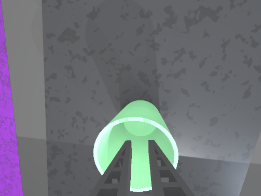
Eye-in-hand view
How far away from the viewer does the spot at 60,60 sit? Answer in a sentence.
The distance from the camera to the spot at 60,60 is 8.1 in.
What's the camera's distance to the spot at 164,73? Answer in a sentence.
The camera's distance to the spot at 164,73 comes out to 7.8 in.
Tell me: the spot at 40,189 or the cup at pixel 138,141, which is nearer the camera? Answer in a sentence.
In the depth comparison of the spot at 40,189 and the cup at pixel 138,141, the closer one is the cup at pixel 138,141.
